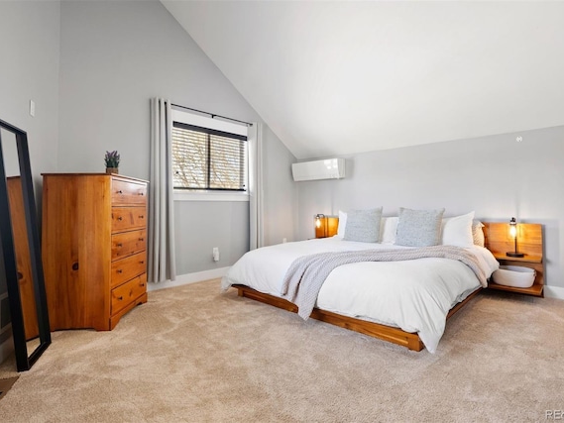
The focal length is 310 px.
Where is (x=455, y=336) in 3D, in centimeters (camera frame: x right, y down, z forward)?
(129, 93, 224)

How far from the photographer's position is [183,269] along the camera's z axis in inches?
155

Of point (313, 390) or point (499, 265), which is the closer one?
point (313, 390)

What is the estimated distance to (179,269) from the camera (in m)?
3.90

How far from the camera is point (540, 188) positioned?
10.4ft

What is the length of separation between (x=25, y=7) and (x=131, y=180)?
4.82 ft

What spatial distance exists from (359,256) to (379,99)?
205 centimetres

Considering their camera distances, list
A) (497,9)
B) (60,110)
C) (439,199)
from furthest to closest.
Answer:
1. (439,199)
2. (60,110)
3. (497,9)

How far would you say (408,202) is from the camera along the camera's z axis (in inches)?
163

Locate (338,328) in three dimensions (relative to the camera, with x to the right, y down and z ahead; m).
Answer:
(0.46, 0.94, 2.45)

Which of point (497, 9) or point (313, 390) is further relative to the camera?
point (497, 9)

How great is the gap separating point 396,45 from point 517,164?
1.88 m

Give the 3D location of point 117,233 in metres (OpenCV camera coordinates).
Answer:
(-1.36, 0.18, 2.61)

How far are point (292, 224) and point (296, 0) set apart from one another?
3264 mm

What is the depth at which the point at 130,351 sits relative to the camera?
212cm

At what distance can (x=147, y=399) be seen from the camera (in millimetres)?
1581

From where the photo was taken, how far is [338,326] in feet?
8.08

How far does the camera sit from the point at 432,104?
3434 mm

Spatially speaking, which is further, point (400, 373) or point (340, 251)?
point (340, 251)

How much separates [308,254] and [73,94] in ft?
9.18

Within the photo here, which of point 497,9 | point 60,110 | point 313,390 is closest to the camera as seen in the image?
point 313,390

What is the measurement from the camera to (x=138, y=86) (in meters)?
3.57

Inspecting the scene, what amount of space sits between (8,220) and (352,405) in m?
2.23
